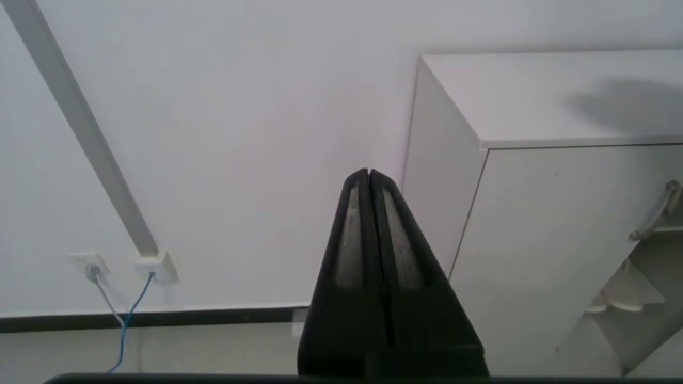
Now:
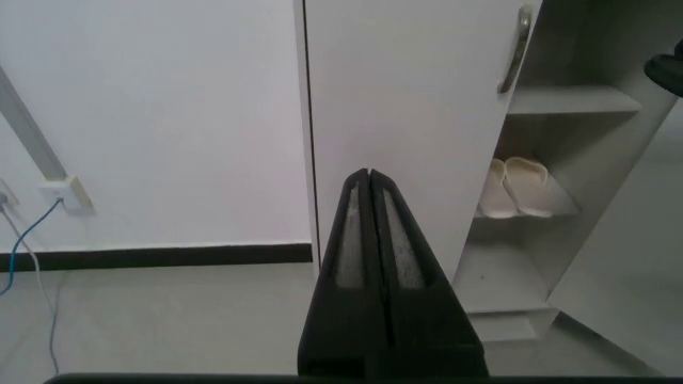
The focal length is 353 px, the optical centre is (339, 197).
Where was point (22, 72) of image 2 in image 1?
[137, 170]
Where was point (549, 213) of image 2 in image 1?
[637, 308]
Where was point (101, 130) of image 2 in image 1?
[200, 216]
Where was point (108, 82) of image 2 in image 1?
[214, 178]
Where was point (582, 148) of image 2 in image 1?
[666, 244]
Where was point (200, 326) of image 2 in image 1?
out of view
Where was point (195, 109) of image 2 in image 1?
[293, 198]
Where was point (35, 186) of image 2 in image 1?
[127, 260]
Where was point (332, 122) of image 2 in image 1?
[480, 270]
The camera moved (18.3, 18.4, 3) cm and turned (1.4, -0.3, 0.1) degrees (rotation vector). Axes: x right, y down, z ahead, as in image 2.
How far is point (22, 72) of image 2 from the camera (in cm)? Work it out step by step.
Match in image 1: (137, 170)
Lens distortion: small
With the camera's turn undone = (137, 170) rotated by (-1.4, 0.3, -0.1) degrees = (140, 179)
Disparity in x = 140 - 22 = 118 px
Pixels from centre = 140 - 339 = -199 px
Depth = (focal length * move right - pixels from centre * move ahead) / disparity = (353 * 18.3 - (-199) * 3) / 118 = (6459.9 - (-597)) / 118 = 7056.9 / 118 = 59.8 cm
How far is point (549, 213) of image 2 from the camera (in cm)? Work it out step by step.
Match in image 1: (637, 308)
Lens distortion: small
With the camera's turn undone = (637, 308) rotated by (-1.4, 0.3, -0.1) degrees = (643, 318)
Disparity in y = 318 - 213 = 105 px
Pixels from centre = 318 - 197 = 121 px
Depth = (focal length * move down - pixels from centre * move ahead) / disparity = (353 * 18.4 - 121 * 3) / 105 = (6495.2 - 363) / 105 = 6132.2 / 105 = 58.4 cm
